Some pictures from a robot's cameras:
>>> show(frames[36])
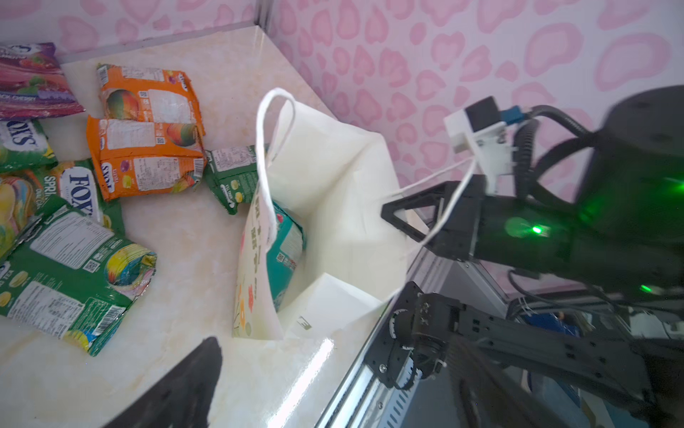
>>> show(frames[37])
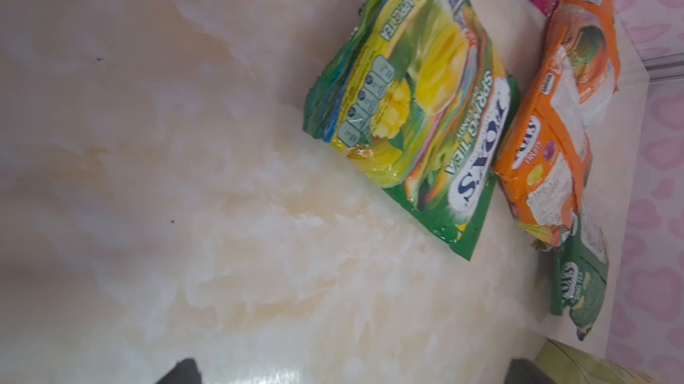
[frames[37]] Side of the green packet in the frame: right.
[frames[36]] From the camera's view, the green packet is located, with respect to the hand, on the left.
